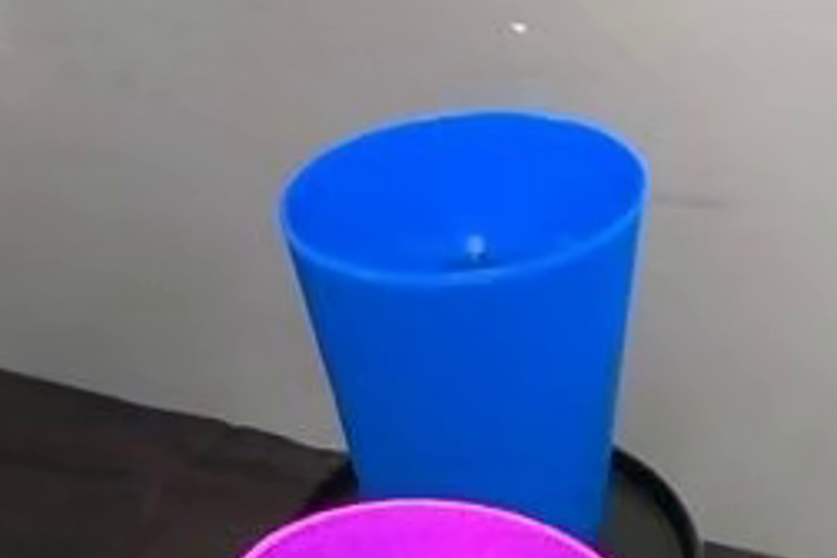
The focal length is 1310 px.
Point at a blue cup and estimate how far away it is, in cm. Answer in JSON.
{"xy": [460, 244], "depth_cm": 25.5}
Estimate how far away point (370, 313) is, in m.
0.21
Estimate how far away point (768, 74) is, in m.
0.62
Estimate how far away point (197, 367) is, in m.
0.92
